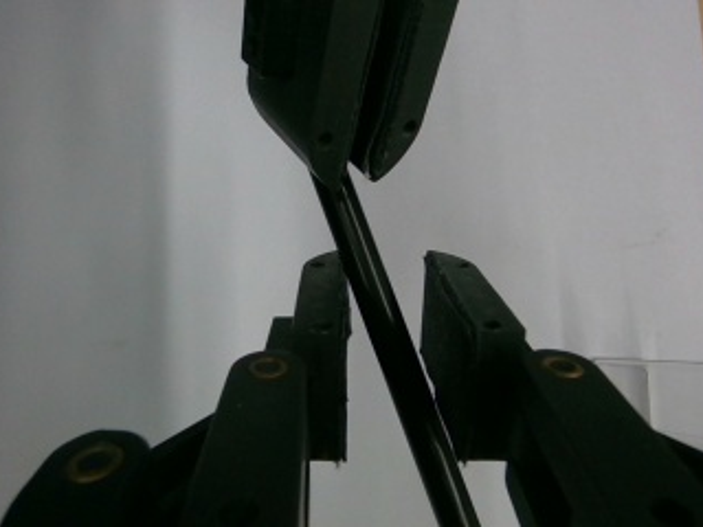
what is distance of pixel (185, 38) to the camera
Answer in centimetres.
Approximately 18.2 centimetres.
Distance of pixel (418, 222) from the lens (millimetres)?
Approximately 227 millimetres.
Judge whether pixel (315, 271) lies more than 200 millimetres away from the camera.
No
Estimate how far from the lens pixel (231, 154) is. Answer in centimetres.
The depth is 18.5 centimetres.
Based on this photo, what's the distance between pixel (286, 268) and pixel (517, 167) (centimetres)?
It comes to 15.0 centimetres.
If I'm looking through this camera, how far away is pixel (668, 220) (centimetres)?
Its depth is about 33.6 centimetres.
